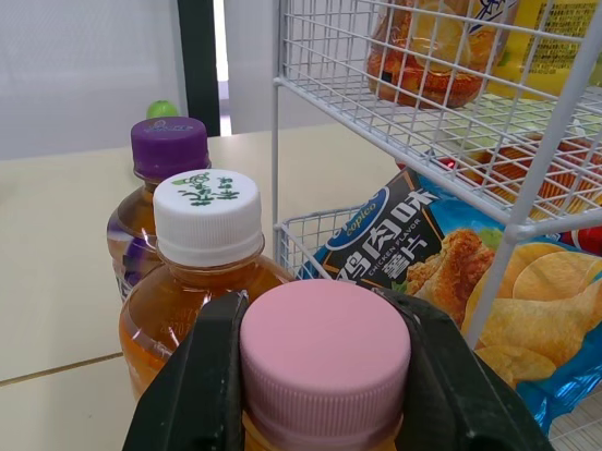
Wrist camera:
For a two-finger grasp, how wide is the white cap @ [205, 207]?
2.7 centimeters

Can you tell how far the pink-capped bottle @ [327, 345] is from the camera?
7.4 centimeters

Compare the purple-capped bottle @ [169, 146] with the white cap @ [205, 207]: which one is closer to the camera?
The white cap

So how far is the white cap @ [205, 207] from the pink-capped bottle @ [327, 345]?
5.0 centimeters

